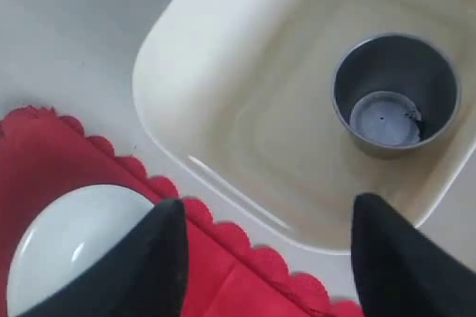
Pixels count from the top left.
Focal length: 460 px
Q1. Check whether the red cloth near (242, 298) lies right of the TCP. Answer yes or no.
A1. no

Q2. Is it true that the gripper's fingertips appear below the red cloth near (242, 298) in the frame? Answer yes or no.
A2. No.

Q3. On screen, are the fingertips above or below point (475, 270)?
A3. The fingertips appear above point (475, 270) in the image.

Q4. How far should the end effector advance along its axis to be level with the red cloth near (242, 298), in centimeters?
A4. The red cloth near (242, 298) is 16.7 centimeters ahead.

